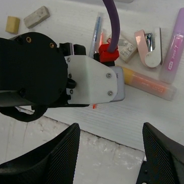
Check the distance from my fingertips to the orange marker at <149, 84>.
7.3 inches

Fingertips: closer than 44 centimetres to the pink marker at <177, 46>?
yes

